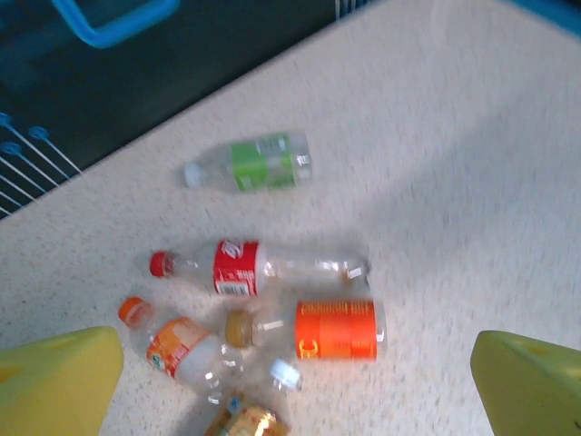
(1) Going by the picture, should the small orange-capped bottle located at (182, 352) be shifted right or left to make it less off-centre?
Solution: right
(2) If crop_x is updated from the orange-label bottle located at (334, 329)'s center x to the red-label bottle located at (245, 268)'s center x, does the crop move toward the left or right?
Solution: left
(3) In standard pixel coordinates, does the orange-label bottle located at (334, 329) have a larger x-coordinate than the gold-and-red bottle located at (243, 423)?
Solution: yes
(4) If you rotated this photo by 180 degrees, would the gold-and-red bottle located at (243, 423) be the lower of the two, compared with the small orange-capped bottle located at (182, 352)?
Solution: no
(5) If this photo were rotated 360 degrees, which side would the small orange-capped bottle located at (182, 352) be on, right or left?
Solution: left
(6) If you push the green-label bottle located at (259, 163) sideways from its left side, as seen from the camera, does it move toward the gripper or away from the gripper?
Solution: toward the gripper
